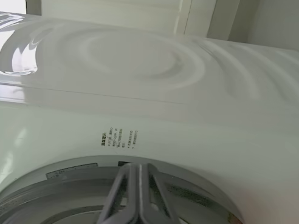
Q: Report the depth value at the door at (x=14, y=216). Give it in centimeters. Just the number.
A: 40.6
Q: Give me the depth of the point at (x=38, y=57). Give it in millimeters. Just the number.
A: 488
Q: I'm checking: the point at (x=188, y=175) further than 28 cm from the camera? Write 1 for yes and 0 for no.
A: 1
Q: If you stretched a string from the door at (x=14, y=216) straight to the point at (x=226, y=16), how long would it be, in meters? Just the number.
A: 0.984
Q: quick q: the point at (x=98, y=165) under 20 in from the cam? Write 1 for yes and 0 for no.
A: 1
